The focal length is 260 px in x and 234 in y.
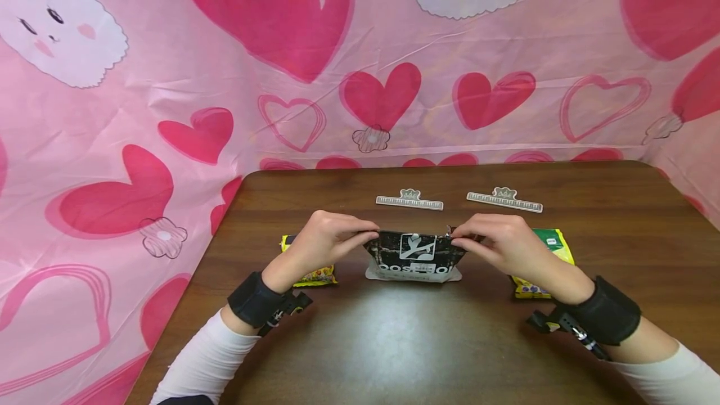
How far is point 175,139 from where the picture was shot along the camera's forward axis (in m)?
0.502

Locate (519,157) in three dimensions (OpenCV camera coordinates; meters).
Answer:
(0.380, -0.122, 0.647)

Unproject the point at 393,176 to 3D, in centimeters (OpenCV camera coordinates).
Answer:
(7.2, -7.3, 66.5)

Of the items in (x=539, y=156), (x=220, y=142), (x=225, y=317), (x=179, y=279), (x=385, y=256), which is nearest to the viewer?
(x=225, y=317)

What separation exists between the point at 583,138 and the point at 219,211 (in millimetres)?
845

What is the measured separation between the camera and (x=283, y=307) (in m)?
0.350

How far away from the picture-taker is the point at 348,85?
0.497 meters

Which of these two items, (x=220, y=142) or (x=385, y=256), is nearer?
(x=385, y=256)

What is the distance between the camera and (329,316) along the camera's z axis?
444mm

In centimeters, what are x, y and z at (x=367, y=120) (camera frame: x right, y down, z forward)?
(0.5, -19.2, 56.1)

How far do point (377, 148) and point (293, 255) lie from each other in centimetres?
37.7

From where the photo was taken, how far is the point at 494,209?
22.20 inches

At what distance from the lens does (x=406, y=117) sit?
0.563 meters

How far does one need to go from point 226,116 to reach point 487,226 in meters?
0.533

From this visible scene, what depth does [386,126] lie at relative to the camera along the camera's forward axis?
1.888 ft

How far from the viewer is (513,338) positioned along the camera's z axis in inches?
15.69

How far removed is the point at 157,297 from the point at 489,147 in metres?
0.725

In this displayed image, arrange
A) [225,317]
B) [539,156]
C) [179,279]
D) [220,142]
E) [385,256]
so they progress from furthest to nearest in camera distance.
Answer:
[539,156] → [220,142] → [179,279] → [385,256] → [225,317]

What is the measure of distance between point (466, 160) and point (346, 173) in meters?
0.305

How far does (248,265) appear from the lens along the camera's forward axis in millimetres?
530

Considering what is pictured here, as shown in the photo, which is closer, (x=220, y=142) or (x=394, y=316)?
(x=394, y=316)

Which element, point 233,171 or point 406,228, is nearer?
point 406,228

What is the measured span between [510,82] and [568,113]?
0.539 feet
